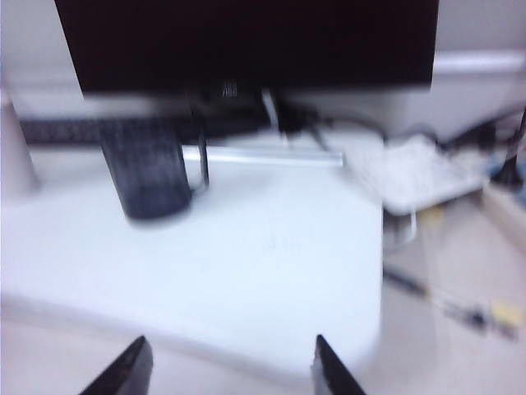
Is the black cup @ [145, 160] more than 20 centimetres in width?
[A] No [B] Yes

A

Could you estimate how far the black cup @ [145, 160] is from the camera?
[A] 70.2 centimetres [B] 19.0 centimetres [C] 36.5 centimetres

C

